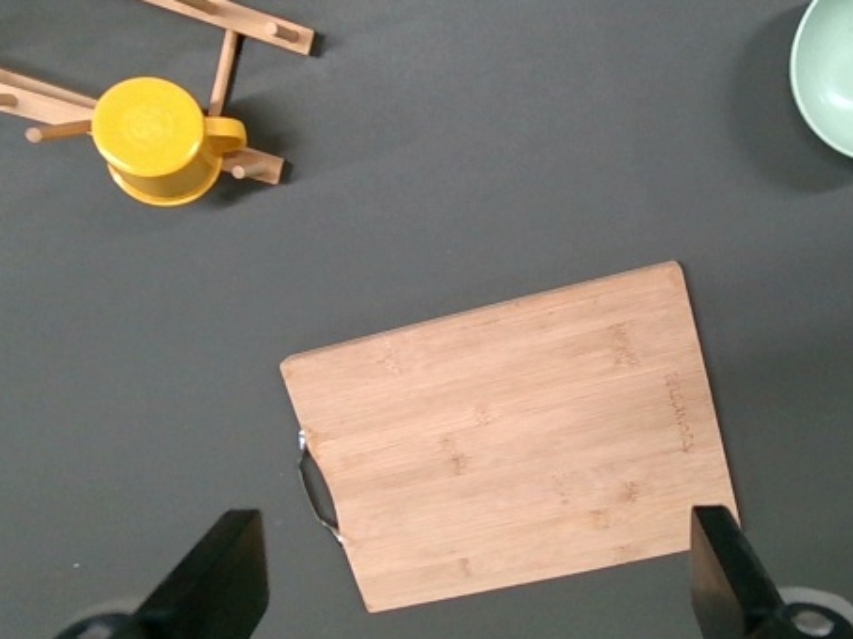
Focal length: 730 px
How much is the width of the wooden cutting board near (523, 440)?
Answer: ~32.5 centimeters.
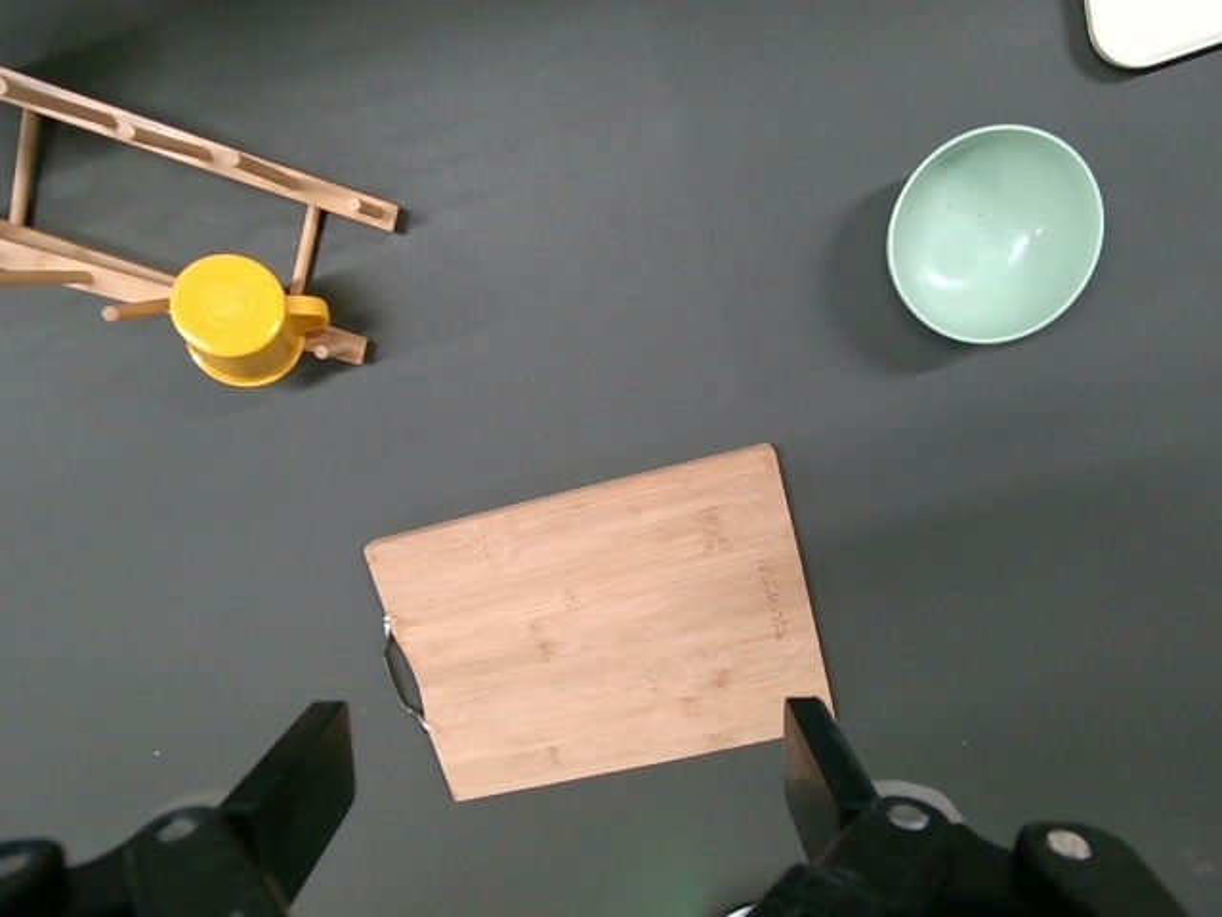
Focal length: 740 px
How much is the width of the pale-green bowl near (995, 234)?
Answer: ~13.1 centimeters.
